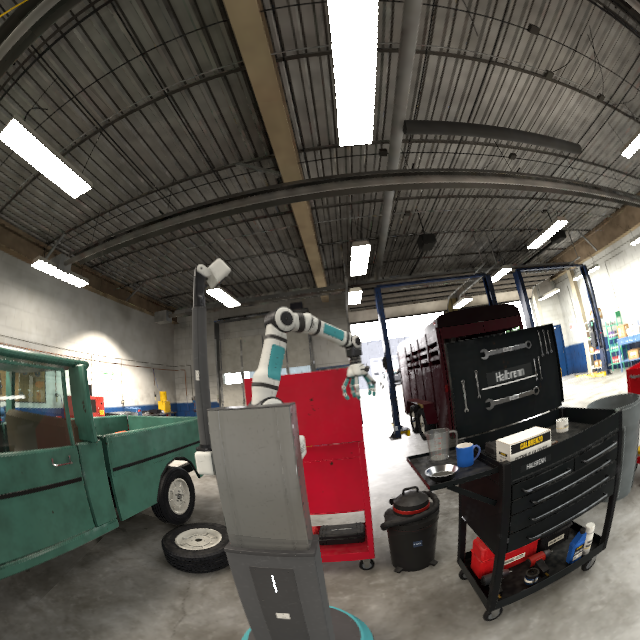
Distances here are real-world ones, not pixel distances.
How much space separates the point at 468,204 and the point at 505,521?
6041 mm

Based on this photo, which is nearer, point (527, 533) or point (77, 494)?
point (527, 533)

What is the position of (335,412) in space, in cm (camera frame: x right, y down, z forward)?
(9.5, 56.4, 164.8)

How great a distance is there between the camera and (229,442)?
0.741m

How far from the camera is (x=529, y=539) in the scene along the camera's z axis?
2.239 feet

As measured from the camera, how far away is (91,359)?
5282 mm

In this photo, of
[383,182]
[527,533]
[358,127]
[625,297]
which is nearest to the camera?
[527,533]

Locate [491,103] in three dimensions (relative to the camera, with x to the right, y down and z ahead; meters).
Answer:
(2.355, -2.972, 2.522)

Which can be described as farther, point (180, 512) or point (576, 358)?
point (576, 358)

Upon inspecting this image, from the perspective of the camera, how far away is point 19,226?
3.047 metres

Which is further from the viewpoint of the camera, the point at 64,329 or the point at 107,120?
the point at 64,329

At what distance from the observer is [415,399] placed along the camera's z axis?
5908mm

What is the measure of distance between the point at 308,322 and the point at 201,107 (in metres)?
3.231

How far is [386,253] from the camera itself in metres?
7.403

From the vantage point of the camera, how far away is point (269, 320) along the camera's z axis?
3.445 feet

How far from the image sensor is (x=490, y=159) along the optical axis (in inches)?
144.65

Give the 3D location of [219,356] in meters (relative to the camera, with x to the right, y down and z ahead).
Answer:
(-3.389, 1.231, 9.004)

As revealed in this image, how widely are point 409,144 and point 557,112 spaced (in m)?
2.688

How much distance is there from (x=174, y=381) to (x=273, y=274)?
537.8 cm

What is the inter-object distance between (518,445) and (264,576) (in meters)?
1.040

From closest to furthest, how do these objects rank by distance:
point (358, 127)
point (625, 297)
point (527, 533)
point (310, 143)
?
point (527, 533) → point (358, 127) → point (310, 143) → point (625, 297)

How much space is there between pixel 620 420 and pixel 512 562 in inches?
37.98

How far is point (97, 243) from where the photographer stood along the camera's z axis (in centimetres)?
346.4
